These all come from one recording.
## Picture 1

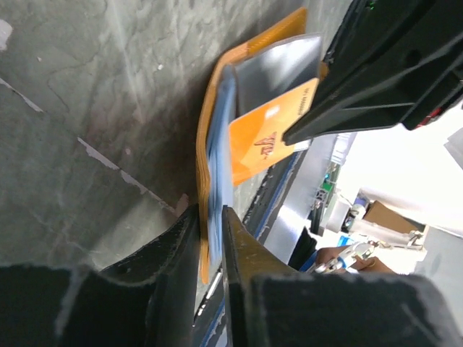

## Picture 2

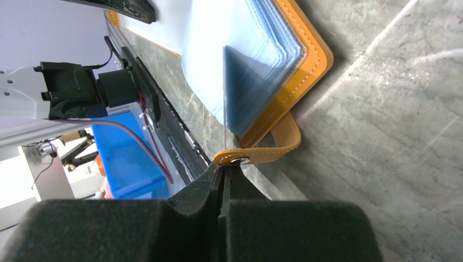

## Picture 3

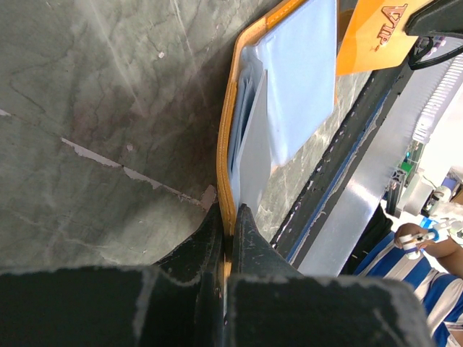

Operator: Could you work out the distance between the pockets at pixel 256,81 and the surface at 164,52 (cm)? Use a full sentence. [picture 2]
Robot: The 3D distance between the pockets at pixel 256,81 and the surface at 164,52 comes to 19.4 cm.
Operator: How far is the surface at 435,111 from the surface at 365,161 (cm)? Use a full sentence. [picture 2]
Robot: A straight line from the surface at 435,111 to the surface at 365,161 would be 3.2 cm long.
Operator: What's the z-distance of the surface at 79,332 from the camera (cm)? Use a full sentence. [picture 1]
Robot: The surface at 79,332 appears at a camera distance of 3.3 cm.
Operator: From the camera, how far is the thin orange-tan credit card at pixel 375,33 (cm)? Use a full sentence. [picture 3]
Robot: The distance from the camera to the thin orange-tan credit card at pixel 375,33 comes out to 18.4 cm.
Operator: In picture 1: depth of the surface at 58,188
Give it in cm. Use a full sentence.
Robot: The surface at 58,188 appears at a camera distance of 10.2 cm.
